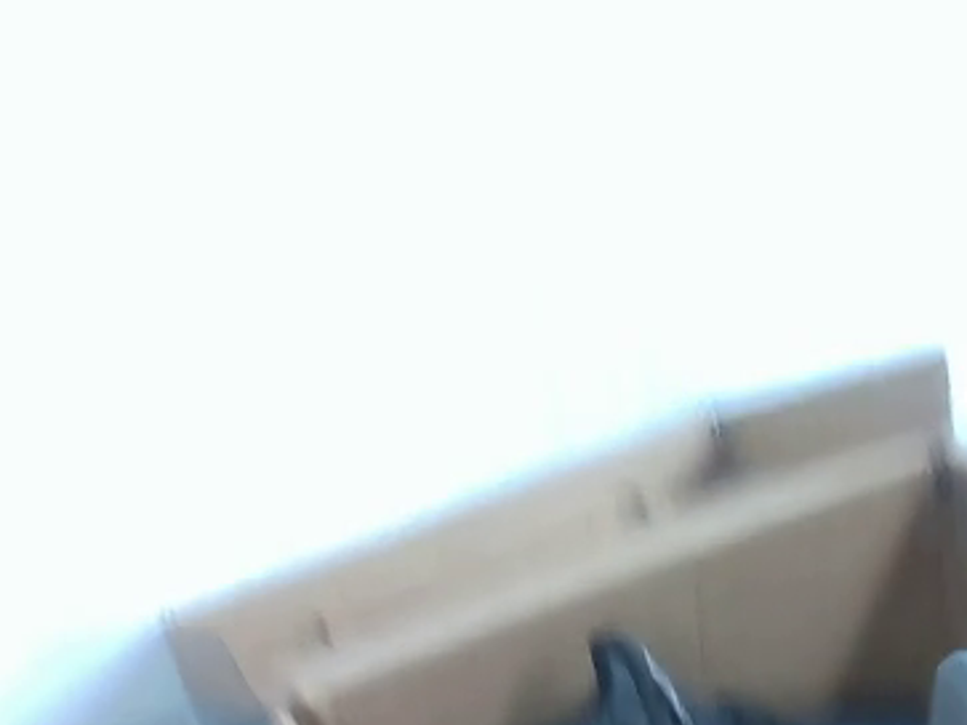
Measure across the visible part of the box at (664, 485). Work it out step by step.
True size ≈ 37.2 cm
Edge pixels: (183, 673), (947, 375)
Size in the image = √((947 − 183)² + (673 − 375)²) = 820 px
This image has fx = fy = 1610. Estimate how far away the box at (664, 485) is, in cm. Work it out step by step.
Distance from the camera = focal length × true size / size in the image = 1610 × 37.2 / 820 = 73.0 cm
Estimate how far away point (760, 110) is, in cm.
81.1
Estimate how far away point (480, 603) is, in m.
0.629
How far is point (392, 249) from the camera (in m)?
0.756
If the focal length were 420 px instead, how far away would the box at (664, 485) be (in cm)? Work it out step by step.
Distance from the camera = focal length × true size / size in the image = 420 × 37.2 / 820 = 19.1 cm
